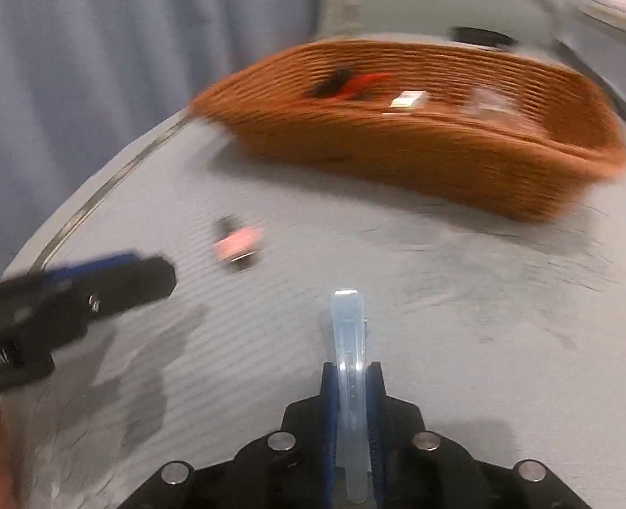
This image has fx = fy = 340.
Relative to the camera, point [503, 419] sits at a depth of 0.10 m.
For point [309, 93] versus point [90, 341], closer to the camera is point [90, 341].
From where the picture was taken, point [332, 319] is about 0.14 m away.
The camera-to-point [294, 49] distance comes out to 0.31 m.
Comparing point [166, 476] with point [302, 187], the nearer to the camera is point [166, 476].
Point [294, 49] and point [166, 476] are 0.36 m apart.
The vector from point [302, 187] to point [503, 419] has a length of 0.18 m.
